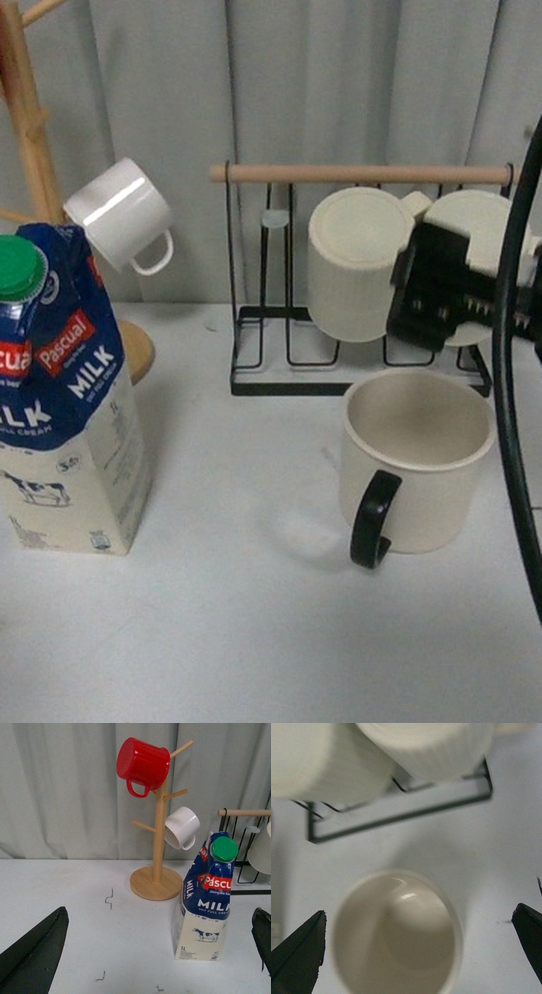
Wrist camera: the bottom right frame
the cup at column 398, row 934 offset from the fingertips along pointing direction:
9 centimeters
